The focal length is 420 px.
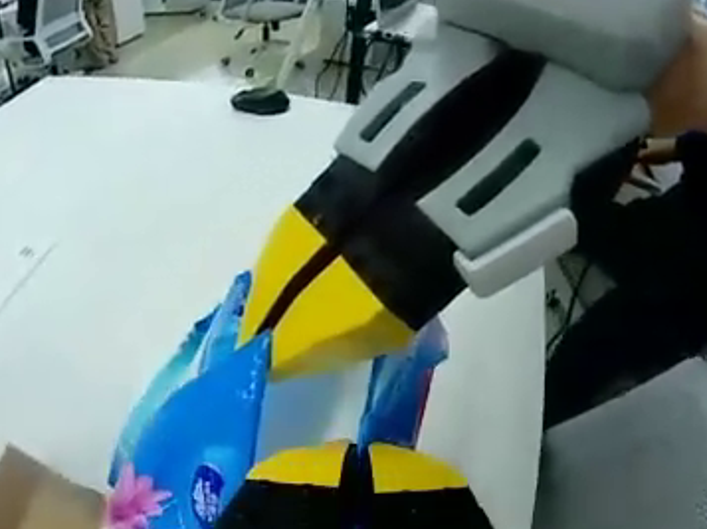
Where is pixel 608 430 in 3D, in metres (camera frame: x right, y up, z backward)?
(0.197, -0.131, -0.261)

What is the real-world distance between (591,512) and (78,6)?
3.292m

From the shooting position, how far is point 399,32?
27.21 inches

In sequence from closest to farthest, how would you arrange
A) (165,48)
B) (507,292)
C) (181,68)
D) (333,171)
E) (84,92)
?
(333,171), (507,292), (84,92), (181,68), (165,48)

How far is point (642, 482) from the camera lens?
213mm

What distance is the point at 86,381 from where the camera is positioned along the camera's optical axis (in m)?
0.314

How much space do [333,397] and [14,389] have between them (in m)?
0.374

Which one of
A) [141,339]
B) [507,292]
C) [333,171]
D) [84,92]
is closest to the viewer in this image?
[333,171]

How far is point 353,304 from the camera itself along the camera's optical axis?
10.0 centimetres

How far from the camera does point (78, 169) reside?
0.523 meters

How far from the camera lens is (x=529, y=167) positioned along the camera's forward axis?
0.293 ft

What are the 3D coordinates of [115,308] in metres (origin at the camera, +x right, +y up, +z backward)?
(-0.240, -0.046, -0.372)

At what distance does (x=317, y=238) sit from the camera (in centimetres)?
11.2

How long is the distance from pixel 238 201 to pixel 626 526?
1.689ft

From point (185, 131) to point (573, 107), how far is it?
0.629 meters

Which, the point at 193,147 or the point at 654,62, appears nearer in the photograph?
the point at 654,62

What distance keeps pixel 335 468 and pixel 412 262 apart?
5.2 cm

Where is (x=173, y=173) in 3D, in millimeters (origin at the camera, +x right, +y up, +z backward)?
(-247, 123, -525)

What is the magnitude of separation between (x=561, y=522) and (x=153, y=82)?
95.7 cm

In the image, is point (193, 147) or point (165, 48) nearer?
point (193, 147)

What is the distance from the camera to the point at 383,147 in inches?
4.46

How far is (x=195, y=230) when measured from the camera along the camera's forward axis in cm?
45.4

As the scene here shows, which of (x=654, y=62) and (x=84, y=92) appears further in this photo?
(x=84, y=92)
